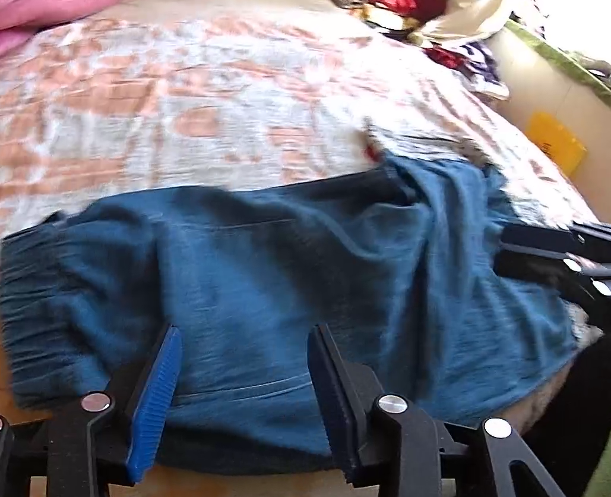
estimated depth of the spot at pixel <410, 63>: 0.709 meters.
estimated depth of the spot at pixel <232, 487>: 0.154 meters.
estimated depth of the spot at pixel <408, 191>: 0.273 meters.
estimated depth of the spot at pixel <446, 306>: 0.247 meters.
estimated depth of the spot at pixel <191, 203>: 0.211 meters.
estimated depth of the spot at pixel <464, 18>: 1.457 meters.
